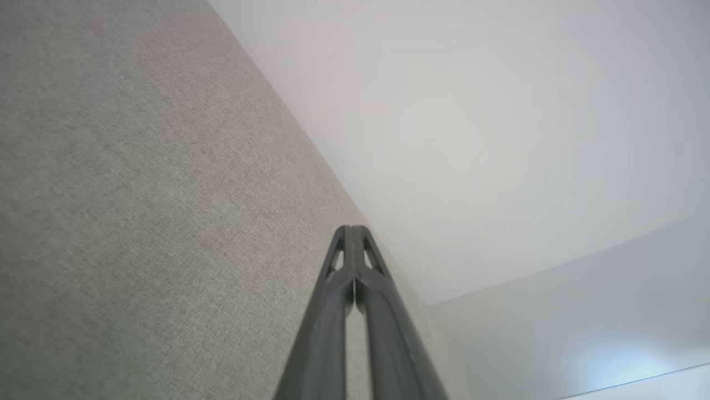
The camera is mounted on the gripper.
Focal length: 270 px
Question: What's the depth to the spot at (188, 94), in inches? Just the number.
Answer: 9.6

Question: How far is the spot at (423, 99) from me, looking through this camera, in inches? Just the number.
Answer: 22.6

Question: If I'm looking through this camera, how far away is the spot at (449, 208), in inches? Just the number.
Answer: 28.0

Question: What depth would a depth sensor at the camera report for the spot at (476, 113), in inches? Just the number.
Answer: 22.7

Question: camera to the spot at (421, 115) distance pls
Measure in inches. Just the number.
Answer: 23.3

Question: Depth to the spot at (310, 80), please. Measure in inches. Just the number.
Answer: 22.7

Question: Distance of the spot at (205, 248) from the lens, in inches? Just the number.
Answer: 7.5

